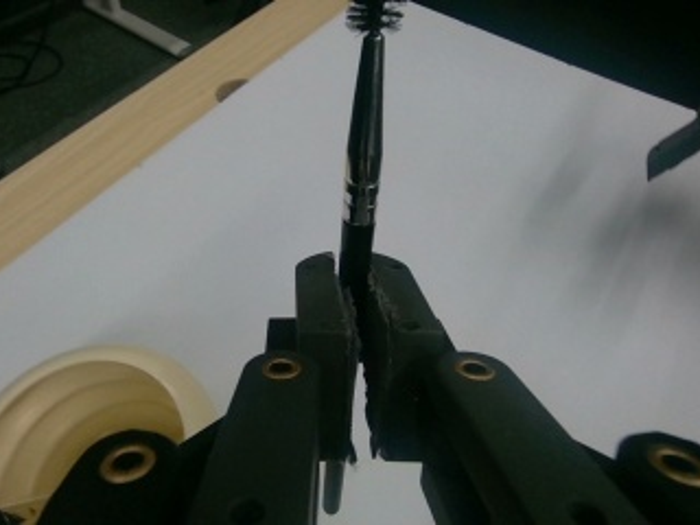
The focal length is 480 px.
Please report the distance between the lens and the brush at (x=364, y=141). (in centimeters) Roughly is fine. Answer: The camera is 9 cm from the brush at (x=364, y=141).
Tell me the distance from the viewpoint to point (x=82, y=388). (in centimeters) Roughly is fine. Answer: 21 cm from the camera.
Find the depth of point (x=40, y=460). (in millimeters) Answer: Roughly 211 mm.
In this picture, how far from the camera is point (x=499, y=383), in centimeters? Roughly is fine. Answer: Roughly 7 cm from the viewpoint.
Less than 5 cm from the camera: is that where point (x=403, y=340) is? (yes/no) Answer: No.
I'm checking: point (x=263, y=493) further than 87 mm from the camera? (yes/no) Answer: No.
